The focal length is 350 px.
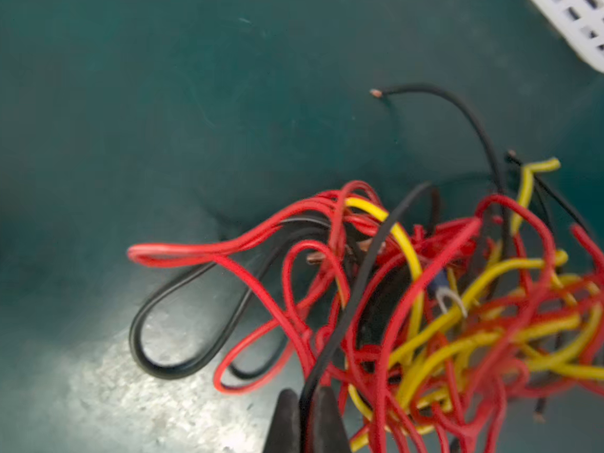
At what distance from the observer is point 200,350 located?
0.159 metres

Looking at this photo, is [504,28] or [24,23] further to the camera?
[504,28]

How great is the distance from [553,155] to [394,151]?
8.0cm

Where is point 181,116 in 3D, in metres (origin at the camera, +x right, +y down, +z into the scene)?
(-0.053, -0.046, 0.155)

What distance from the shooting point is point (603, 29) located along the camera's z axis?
0.155m

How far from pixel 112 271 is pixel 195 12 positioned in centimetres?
11.3

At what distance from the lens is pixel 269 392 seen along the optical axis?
0.530 feet

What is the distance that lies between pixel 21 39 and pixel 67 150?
48mm

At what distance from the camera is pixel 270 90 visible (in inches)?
6.25

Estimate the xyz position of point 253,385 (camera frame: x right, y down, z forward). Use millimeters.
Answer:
(-21, 66, 161)

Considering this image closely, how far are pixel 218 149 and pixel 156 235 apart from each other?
0.044 meters

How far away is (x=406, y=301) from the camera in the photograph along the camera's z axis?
0.383 ft

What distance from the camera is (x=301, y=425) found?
83mm

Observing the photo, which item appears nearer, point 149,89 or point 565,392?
point 149,89

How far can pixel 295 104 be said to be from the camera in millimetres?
160

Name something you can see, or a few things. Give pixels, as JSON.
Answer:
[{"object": "cables", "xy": [466, 328]}]

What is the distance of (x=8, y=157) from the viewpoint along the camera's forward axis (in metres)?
0.149
